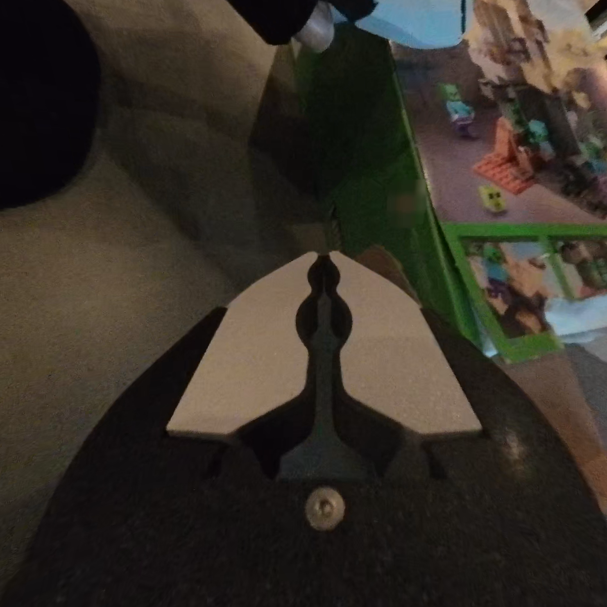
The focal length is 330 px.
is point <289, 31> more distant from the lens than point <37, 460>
no
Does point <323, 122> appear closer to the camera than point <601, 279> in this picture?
no
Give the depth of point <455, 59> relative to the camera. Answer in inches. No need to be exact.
Its depth is about 6 inches.
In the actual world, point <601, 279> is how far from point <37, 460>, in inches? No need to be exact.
10 inches or so.
